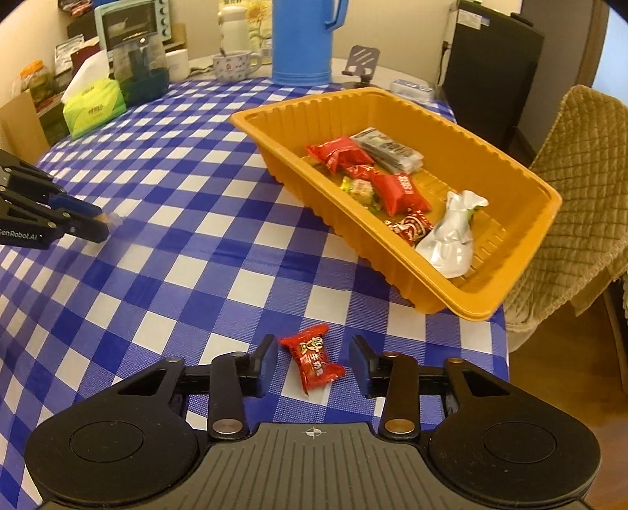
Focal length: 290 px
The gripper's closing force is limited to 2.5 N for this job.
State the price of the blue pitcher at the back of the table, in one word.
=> Unknown
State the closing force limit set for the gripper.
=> 2.5 N
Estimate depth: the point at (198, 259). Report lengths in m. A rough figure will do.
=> 0.22
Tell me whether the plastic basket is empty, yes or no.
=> No, the basket has several wrapped items in it.
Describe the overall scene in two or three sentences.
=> A robot gripper is positioned over a table with a checkered cloth, with a small wrapped item between its open jaws. A plastic basket holding several wrapped items sits nearby, and another black gripper reaches in from the left. Household items such as a pitcher and a tissue pack stand toward the back, and a chair with a quilted cover is on the right.
